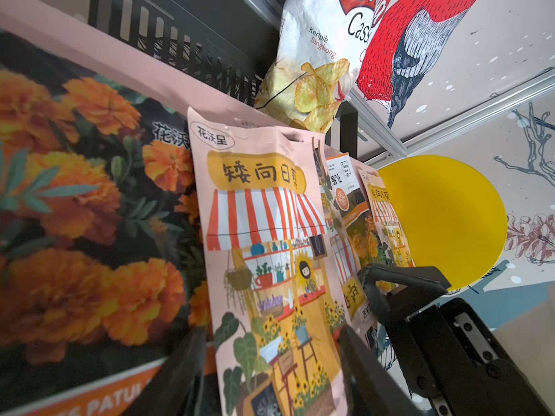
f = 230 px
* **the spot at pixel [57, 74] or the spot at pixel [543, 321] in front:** the spot at pixel [57, 74]
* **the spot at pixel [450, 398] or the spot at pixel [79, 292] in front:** the spot at pixel [79, 292]
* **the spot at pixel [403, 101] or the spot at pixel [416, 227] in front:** the spot at pixel [416, 227]
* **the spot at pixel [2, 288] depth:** 2.4 inches
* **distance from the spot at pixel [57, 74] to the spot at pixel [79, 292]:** 3.0 inches
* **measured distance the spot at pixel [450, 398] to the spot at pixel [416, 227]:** 9.8 inches
